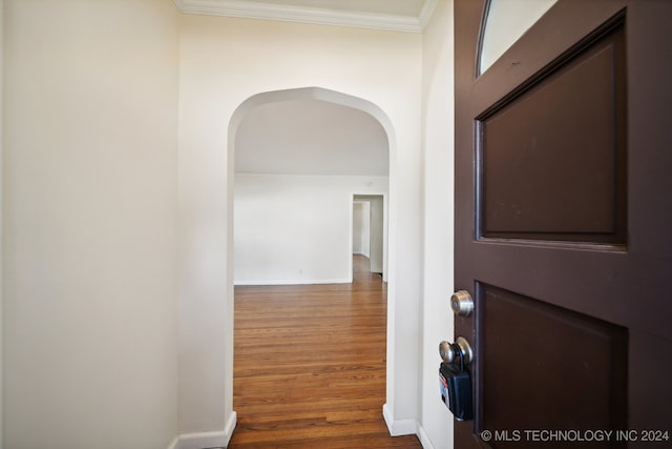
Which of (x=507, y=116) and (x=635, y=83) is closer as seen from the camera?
(x=635, y=83)

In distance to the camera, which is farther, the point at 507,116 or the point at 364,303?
the point at 364,303

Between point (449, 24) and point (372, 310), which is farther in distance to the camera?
point (372, 310)

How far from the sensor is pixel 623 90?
35cm

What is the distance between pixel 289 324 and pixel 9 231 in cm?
268

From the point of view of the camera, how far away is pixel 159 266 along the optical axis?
114 centimetres

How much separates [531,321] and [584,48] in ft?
1.57

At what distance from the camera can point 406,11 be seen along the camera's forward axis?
1.34 meters

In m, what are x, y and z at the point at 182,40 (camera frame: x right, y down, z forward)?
(-0.81, -0.96, 1.29)

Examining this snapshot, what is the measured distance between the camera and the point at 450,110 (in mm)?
1121

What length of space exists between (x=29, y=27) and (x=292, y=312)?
3.27 meters

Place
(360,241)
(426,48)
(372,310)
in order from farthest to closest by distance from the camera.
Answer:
(360,241) > (372,310) > (426,48)

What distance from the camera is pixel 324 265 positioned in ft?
16.8

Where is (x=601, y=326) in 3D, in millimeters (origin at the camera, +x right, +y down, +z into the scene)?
(401, 154, 372)

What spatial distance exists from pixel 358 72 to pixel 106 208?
1346 mm

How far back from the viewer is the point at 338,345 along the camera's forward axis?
249 centimetres

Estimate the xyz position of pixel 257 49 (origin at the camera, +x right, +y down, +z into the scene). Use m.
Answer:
(-0.42, -0.94, 1.33)

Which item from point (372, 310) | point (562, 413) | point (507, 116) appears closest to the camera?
point (562, 413)

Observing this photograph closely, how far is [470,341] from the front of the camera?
64cm

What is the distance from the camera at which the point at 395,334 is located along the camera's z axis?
142cm

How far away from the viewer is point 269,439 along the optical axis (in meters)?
1.40

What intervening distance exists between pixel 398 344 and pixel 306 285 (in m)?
3.65

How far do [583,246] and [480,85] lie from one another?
1.47 feet
